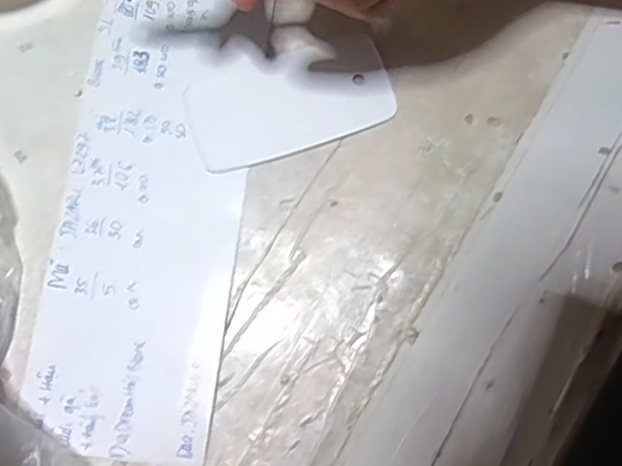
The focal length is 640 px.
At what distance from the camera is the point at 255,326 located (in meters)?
0.303

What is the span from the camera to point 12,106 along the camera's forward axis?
1.069 ft

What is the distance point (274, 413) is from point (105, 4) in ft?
0.744

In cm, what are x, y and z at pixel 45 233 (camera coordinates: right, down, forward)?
(-13.1, 0.0, 31.3)

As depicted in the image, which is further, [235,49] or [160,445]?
[235,49]

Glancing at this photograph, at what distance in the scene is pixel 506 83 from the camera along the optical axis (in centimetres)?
32.6

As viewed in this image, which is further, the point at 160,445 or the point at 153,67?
the point at 153,67

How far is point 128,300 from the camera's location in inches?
11.99

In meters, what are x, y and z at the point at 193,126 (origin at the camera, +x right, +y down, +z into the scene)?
(-0.060, -0.054, 0.324)

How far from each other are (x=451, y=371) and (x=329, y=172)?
0.112 m

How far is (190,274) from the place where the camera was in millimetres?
308

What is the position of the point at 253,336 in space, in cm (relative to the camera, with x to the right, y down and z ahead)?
(-2.7, 4.9, 30.1)

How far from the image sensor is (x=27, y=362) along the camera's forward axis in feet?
0.982

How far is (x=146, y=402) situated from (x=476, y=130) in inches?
8.14

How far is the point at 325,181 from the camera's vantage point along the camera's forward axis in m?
0.316

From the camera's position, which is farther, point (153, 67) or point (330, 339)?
point (153, 67)

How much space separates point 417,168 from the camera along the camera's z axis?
31.5 centimetres

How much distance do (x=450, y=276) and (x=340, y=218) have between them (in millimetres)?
60

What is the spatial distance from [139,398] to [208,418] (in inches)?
1.30

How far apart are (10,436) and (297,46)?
227 millimetres

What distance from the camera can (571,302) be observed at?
0.302 metres
